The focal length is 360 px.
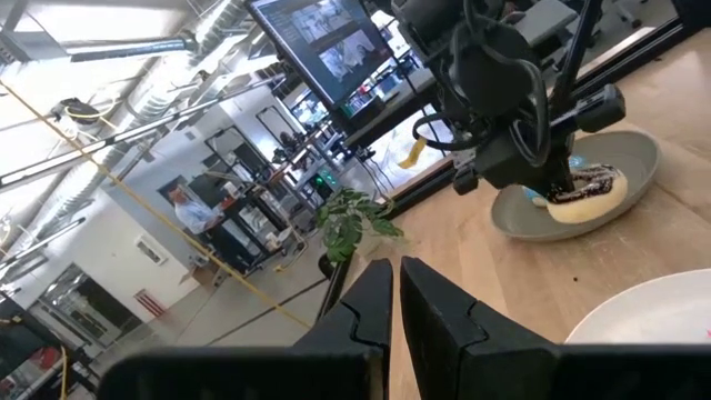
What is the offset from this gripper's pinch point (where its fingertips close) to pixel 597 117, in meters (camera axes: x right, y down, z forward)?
(0.197, -0.094, 0.199)

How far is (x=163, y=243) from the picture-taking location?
4994 millimetres

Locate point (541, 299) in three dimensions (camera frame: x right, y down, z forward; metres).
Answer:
(0.180, 0.094, 0.351)

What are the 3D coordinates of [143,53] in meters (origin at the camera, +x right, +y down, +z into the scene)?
(-2.217, -1.547, 3.677)

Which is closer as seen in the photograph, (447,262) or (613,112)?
(613,112)

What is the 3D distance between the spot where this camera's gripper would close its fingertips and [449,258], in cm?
42.9

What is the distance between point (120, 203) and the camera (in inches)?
189.88

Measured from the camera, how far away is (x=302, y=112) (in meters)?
4.815

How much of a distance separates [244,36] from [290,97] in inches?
38.35

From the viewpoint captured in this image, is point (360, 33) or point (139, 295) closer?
point (360, 33)

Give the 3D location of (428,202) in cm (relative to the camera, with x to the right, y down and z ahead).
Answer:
(14.1, -0.2, 72.9)

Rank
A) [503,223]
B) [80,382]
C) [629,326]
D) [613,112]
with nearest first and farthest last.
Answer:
[629,326], [613,112], [503,223], [80,382]

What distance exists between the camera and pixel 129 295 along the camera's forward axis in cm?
486.7

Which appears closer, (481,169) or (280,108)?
(481,169)

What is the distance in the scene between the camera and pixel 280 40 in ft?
3.550

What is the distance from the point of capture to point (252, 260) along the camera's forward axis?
449.7 centimetres

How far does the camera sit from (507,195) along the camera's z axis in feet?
1.710

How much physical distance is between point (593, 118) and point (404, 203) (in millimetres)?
476

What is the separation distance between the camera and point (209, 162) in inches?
192.23

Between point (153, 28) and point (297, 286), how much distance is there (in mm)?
3114

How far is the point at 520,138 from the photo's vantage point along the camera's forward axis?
31.1 cm

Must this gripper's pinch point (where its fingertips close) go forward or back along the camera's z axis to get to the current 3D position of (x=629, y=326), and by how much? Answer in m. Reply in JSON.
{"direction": "forward", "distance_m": 0.157}

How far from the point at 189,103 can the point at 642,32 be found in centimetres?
510.9

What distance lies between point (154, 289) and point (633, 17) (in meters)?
6.157

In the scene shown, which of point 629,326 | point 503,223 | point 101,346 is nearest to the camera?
point 629,326

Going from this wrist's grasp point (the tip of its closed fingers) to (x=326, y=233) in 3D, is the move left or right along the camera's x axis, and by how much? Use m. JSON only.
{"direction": "left", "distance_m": 0.073}

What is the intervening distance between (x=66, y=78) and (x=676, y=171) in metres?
4.296
